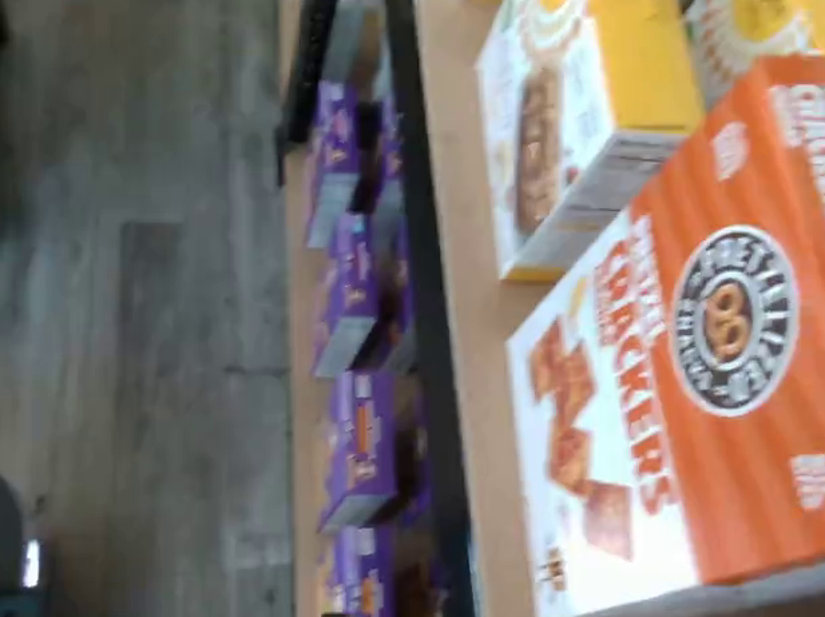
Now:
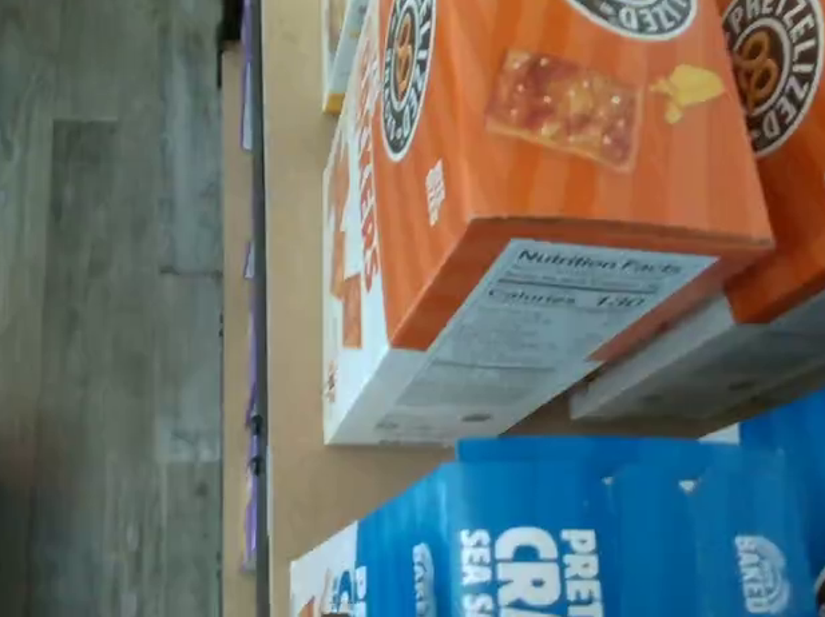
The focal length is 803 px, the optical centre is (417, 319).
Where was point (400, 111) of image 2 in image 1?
[723, 371]
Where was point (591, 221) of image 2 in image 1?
out of view
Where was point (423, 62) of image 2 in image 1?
[775, 345]
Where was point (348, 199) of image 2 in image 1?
[592, 404]
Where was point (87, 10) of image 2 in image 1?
[151, 114]
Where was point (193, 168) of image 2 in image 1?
[255, 268]
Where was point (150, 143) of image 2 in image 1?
[214, 244]
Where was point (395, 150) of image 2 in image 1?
[712, 402]
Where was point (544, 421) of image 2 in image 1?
hidden
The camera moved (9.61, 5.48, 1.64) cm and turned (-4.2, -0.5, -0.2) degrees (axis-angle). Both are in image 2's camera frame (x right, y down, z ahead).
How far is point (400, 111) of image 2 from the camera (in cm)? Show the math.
In image 1: (723, 371)
Lens distortion: small
Without the rotation = (723, 371) rotated by (4.2, 0.5, 0.2) degrees = (730, 313)
Parallax in x = 730 - 400 = 330 px
Pixels from centre = 730 - 417 = 313 px
Depth = (focal length * move right - pixels from centre * move ahead) / parallax = (803 * 9.61 - 313 * 1.64) / 330 = (7716.83 - 513.32) / 330 = 7203.51 / 330 = 21.8 cm
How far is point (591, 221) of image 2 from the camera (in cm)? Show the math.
In image 1: out of view, so can't triangulate
Estimated depth: about 16.6 cm
